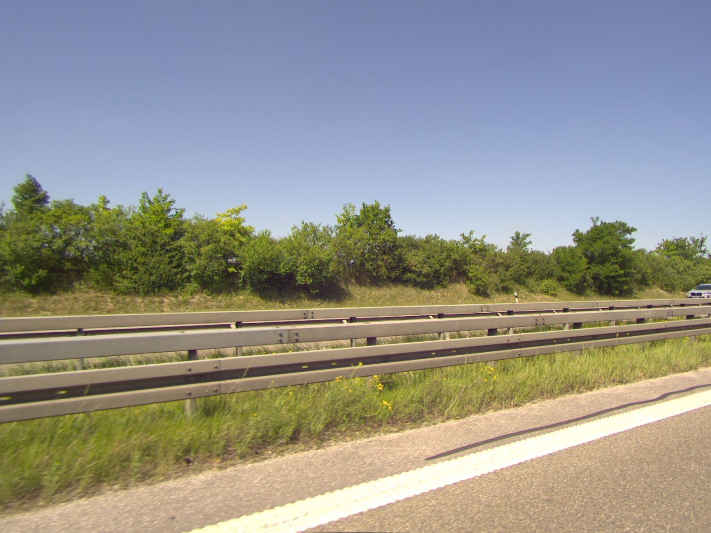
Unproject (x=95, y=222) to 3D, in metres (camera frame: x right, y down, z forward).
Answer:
(-16.22, -2.66, 27.46)

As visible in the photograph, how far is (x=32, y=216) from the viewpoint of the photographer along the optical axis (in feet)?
86.3

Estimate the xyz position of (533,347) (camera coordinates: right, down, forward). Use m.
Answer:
(2.47, 1.08, 6.03)

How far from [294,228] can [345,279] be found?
6992 mm

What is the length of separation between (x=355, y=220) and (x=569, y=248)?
90.7ft

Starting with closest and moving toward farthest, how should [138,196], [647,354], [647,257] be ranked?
[647,354], [138,196], [647,257]

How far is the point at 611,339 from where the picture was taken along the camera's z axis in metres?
7.05

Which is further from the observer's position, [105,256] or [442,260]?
[442,260]

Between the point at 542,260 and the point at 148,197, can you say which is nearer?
the point at 148,197

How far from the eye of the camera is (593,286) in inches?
2116

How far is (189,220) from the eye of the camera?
101 ft

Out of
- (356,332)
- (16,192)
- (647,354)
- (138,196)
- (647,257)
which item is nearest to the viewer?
(356,332)

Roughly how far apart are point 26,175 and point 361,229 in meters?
23.1

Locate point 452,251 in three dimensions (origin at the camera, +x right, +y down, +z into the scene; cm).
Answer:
(974, -148, 4406)

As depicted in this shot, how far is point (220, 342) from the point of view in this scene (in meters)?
4.11

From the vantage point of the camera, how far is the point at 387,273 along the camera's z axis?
39.9 metres

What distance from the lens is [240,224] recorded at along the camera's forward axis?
110 feet

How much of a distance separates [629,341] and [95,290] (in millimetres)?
28185

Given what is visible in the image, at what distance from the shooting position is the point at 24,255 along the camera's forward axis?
24.9 meters

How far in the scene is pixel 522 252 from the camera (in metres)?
48.7

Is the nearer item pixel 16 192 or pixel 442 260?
pixel 16 192

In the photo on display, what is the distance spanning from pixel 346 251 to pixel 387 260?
14.6 ft

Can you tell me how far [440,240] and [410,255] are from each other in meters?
3.71
